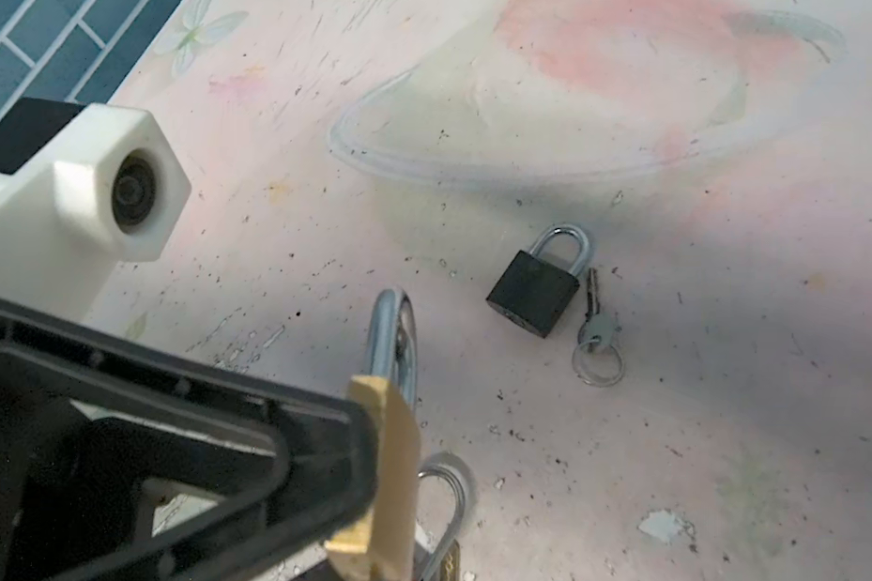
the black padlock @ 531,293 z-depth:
0.285 m
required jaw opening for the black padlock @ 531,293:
0.031 m
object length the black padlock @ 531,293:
0.056 m
